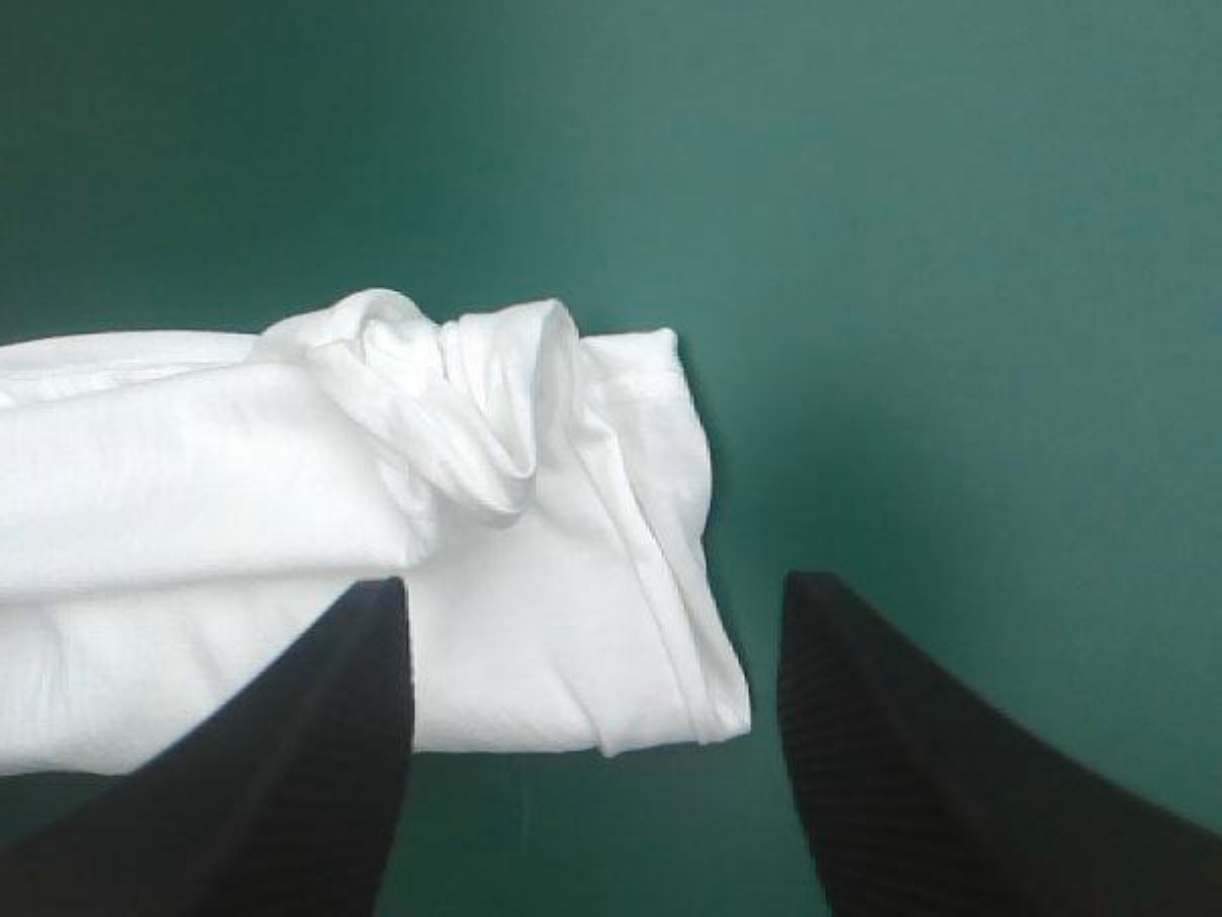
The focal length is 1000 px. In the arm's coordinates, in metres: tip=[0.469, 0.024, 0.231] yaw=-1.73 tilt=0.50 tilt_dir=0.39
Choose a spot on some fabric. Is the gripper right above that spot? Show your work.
Fabric: at (154, 503)
Going straight down, the gripper lands at: (729, 541)
Error right in the picture ≈ -0.146 m
Error up in the picture ≈ 0.008 m
Picture right, in the arm's axes = (cos(yaw), sin(yaw)) = (cos(-1.73), sin(-1.73)) = (-0.159, -0.987)
Picture up, in the arm's axes = (-sin(yaw), cos(yaw)) = (0.987, -0.159)
Move = error right × picture right + error up × picture up = -0.146 × (-0.159, -0.987) + 0.008 × (0.987, -0.159) = (0.031, 0.143) m
New position = tip + move = (0.469, 0.024) + (0.031, 0.143) = (0.500, 0.167) m
Distance to move = √(0.031² + 0.143²) = 0.146 m
Lined up (within 0.02 m)? 0.146 ≥ 0.02, so no
